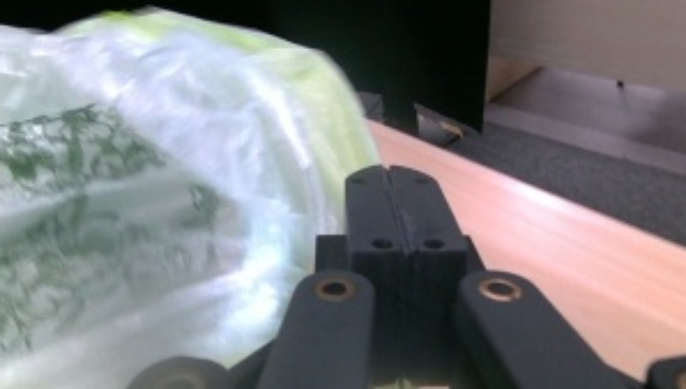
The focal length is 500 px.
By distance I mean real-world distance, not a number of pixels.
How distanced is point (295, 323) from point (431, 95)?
64.62 inches

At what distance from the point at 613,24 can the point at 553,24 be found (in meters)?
0.182

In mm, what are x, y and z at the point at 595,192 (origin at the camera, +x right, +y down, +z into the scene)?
(738, -7, 1462)

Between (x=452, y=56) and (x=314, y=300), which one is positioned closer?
(x=314, y=300)

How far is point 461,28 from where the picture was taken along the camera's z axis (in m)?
1.408

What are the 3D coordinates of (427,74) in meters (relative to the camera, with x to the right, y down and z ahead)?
(0.272, -0.388, 1.607)

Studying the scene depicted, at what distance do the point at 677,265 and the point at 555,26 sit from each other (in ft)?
4.383

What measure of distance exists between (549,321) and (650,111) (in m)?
2.010

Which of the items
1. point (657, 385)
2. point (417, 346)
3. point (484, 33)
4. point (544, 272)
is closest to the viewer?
point (657, 385)

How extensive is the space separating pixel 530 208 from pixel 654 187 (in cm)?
118.1

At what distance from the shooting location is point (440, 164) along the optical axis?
22.93 inches

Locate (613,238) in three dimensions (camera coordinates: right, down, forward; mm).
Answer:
(240, 39, 445)

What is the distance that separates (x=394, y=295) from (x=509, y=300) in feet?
0.063

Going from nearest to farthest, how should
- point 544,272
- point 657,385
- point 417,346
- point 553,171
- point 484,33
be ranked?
1. point 657,385
2. point 417,346
3. point 544,272
4. point 484,33
5. point 553,171

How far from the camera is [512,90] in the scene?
6.654ft

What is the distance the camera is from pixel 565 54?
1.569 meters

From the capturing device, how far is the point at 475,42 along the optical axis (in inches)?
55.24

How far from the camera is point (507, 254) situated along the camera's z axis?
451 mm

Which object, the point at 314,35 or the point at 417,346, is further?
the point at 314,35

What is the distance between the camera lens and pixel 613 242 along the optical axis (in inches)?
17.31

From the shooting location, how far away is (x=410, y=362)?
0.084 metres

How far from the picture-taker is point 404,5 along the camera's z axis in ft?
4.937

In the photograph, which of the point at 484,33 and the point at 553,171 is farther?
the point at 553,171
